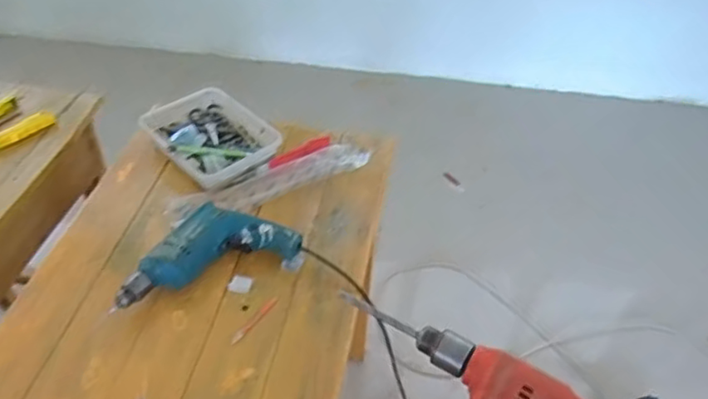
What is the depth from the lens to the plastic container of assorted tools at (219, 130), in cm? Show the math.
Opposite edges: (152, 106), (229, 183)
Physical span across the view ≈ 19.1 cm
Span in pixels = √((229 − 152)² + (183 − 106)²) = 109 px
Focal length ≈ 620 px
Depth = focal length × physical span / span in pixels = 620 × 19.1 / 109 = 108.6 cm
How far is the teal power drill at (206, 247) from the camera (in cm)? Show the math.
Opposite edges: (116, 293), (303, 238)
Physical span across the view ≈ 28.5 cm
Span in pixels = √((303 − 116)² + (293 − 238)²) = 195 px
Depth = focal length × physical span / span in pixels = 620 × 28.5 / 195 = 90.6 cm
